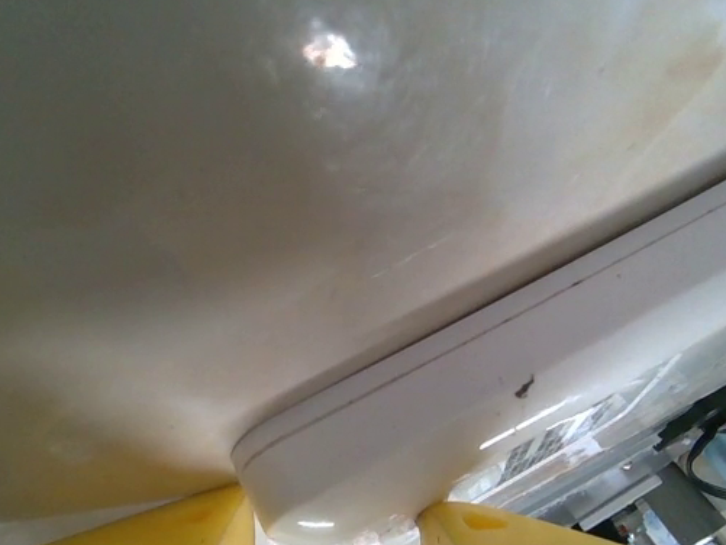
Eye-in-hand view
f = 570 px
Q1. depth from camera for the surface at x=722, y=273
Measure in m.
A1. Approx. 0.084 m

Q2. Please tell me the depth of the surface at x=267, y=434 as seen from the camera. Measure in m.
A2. Approx. 0.072 m

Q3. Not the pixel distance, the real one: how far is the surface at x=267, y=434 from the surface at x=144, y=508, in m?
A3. Approx. 0.023 m

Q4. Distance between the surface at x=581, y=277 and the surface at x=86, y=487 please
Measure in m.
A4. Approx. 0.071 m

